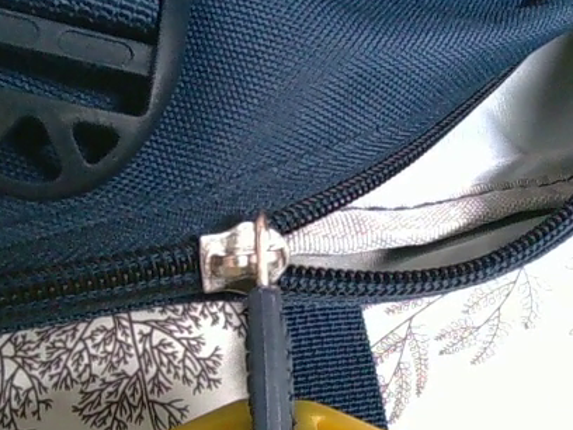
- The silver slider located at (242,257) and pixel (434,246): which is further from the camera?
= pixel (434,246)
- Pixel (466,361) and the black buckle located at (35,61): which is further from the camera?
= pixel (466,361)
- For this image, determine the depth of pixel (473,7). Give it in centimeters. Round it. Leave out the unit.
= 11
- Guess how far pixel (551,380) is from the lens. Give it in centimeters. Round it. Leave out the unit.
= 13
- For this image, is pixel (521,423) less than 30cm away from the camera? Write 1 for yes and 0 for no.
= 1
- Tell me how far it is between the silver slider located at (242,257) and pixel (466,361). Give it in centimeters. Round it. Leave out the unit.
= 7
